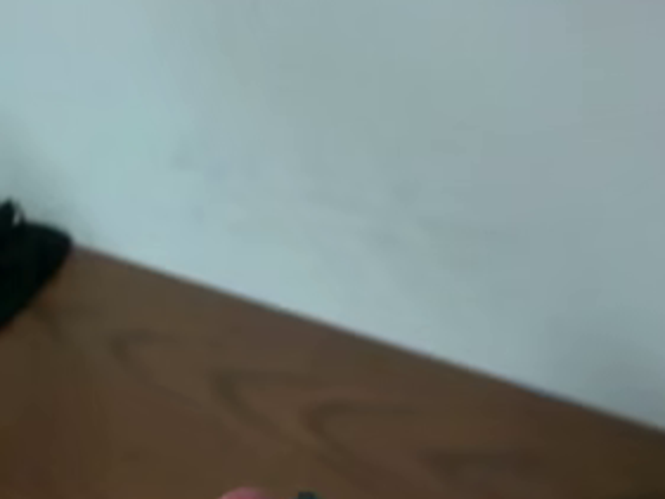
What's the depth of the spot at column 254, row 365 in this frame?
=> ~68.6 centimeters
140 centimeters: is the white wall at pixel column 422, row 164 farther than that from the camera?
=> no
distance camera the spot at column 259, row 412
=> ~64.3 centimeters
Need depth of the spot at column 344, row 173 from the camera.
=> ~62.4 centimeters
